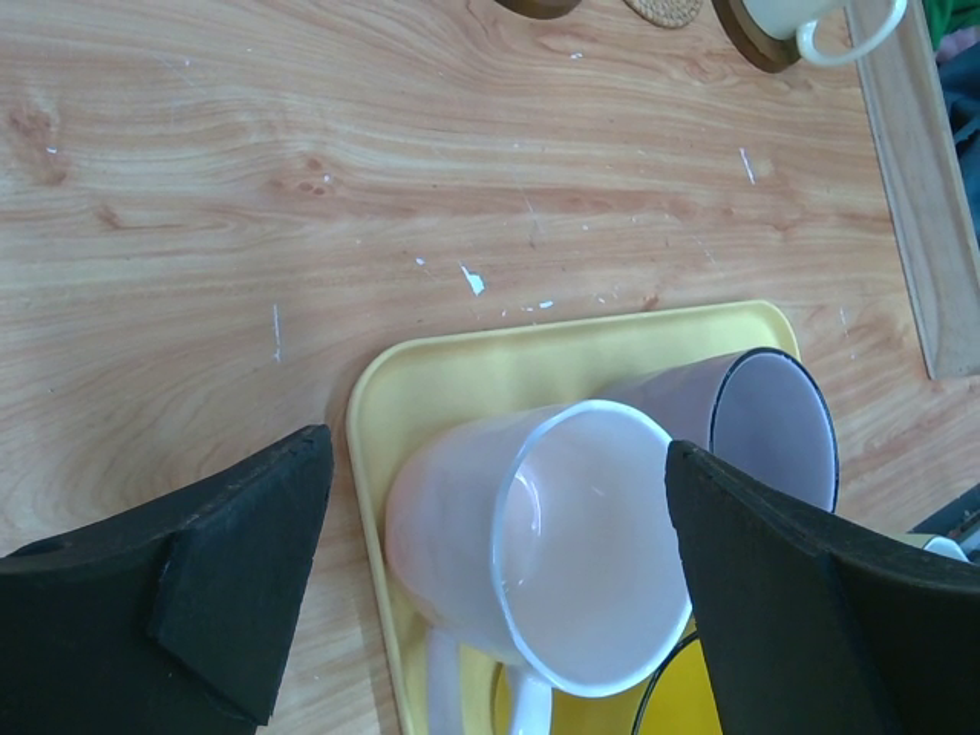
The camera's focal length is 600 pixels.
[request] how far in front of the tool tip is the glossy cream ceramic mug near x=784, y=22, along the approach
[reply] approx. 15.5 inches
[request] Tell me whether the jaws would still fall short of the white cup near x=532, y=539 once pushed 0.6 inches along their axis. Reply YES or NO.
[reply] YES
[request] For alignment with the glossy cream ceramic mug near x=784, y=22, is a rightward move of the end effector required? Reply YES or NO.
[reply] YES
[request] Gripper aimed at the white cup near x=532, y=539, within 2 inches? Reply YES or NO.
[reply] NO
